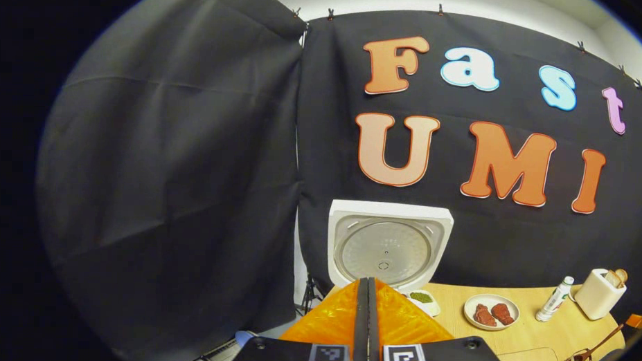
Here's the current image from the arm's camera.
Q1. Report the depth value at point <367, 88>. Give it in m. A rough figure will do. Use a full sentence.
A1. Along the camera's viewing axis, point <367, 88> is 0.84 m out.

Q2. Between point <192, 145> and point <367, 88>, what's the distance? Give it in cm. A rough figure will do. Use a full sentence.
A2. In the real scene, point <192, 145> and point <367, 88> are separated by 70 cm, point to point.

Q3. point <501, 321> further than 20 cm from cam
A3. Yes.

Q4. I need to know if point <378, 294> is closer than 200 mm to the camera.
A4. Yes.

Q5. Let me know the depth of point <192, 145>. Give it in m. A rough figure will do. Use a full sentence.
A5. The camera sees point <192, 145> at a depth of 0.54 m.

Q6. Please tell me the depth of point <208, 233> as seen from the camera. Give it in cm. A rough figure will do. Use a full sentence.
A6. Point <208, 233> lies at roughly 62 cm from the camera.

